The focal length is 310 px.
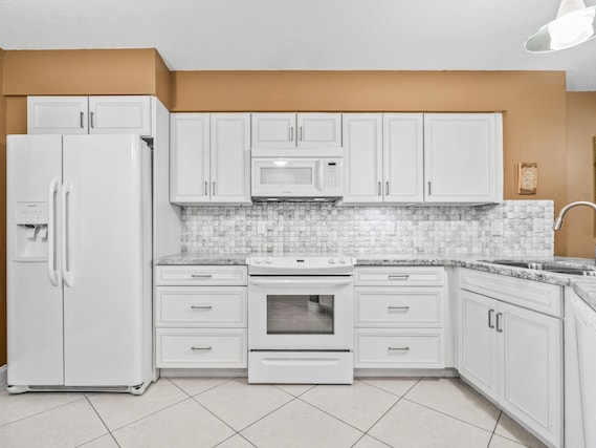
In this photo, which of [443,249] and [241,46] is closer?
[241,46]

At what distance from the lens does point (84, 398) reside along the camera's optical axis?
81.5 inches

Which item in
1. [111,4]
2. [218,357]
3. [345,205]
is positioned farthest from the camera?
[345,205]

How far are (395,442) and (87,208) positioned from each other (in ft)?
7.65

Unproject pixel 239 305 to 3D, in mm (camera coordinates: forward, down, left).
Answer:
(2339, 610, 440)

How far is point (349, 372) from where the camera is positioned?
2.27 m

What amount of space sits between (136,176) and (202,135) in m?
0.78

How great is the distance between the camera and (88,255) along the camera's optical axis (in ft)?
6.81

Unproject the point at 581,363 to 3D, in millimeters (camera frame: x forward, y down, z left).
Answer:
(1191, 521, -1060)

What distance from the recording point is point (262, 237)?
9.82ft

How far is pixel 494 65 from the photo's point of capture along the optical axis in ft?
8.75

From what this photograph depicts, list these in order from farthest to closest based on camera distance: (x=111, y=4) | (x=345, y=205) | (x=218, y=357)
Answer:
(x=345, y=205), (x=218, y=357), (x=111, y=4)

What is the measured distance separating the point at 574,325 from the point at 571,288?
6.5 inches

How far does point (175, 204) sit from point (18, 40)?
157 cm

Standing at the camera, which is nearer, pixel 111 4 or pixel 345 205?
pixel 111 4

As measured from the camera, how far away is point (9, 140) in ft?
6.80

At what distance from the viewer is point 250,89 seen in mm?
2719

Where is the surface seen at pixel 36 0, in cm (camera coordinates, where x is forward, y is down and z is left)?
(187, -134, 158)

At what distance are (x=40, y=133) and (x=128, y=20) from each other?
3.61ft

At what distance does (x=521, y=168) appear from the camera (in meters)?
2.72

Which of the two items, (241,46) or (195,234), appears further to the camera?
(195,234)

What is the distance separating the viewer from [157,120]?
2.40m

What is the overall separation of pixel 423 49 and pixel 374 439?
104 inches
